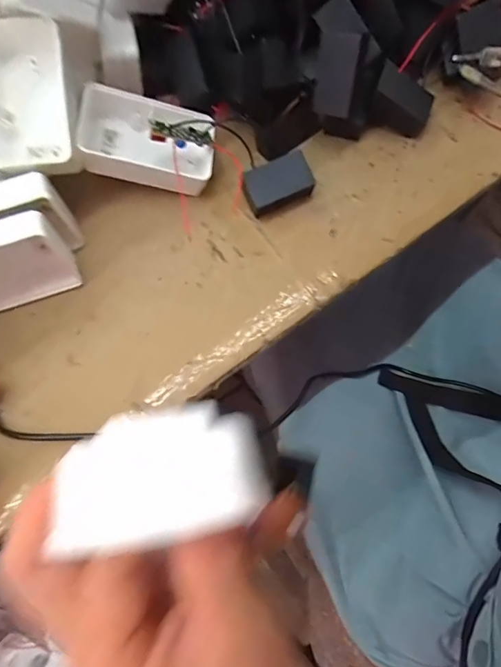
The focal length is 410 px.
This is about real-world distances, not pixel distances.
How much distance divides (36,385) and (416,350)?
40.9 centimetres

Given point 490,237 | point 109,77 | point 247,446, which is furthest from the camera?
point 490,237

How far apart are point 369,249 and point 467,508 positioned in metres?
0.231

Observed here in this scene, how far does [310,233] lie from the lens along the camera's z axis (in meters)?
0.313

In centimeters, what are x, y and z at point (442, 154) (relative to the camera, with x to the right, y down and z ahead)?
(14.9, -13.9, 32.8)

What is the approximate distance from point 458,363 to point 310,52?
35.2cm

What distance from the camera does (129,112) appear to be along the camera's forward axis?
12.31 inches

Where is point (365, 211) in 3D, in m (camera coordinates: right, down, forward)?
(0.086, -0.091, 0.314)

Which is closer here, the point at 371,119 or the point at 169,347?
the point at 169,347

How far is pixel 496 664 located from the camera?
0.248 meters

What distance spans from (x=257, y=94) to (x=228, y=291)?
5.37 inches

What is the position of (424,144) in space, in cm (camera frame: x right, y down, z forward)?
(13.6, -14.7, 33.1)

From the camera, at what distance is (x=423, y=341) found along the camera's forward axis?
497 mm

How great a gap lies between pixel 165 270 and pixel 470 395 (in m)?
0.365

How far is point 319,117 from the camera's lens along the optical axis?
0.321 metres

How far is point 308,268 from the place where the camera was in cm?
30.3

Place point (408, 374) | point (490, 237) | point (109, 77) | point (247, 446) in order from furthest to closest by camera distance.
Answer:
point (490, 237) > point (408, 374) > point (109, 77) > point (247, 446)

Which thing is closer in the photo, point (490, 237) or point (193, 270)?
point (193, 270)

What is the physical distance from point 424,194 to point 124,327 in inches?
9.63

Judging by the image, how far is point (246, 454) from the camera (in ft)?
0.373

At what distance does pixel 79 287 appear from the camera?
30.5cm

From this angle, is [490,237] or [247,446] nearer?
[247,446]

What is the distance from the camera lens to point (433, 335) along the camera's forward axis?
494 mm
